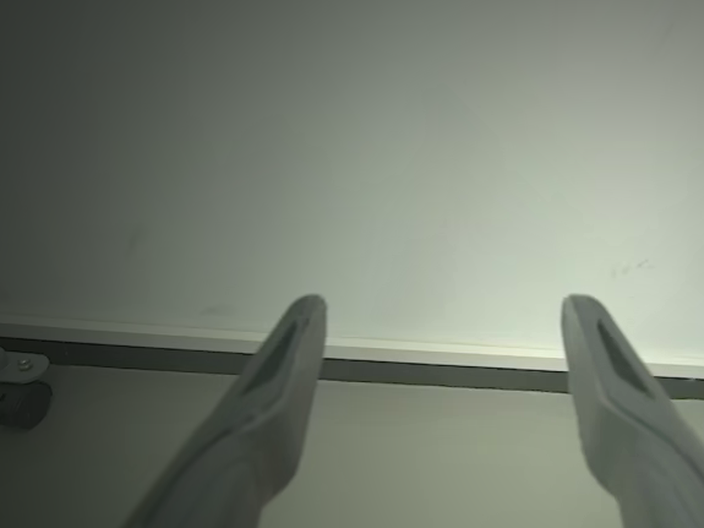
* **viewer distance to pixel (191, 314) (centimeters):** 72.5
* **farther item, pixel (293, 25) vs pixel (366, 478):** pixel (366, 478)
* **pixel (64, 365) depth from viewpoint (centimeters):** 76.7
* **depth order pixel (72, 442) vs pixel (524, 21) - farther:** pixel (72, 442)
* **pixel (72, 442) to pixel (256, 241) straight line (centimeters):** 29.8
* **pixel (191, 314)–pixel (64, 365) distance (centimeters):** 18.1
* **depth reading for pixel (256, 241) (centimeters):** 66.7
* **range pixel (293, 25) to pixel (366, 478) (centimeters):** 46.7
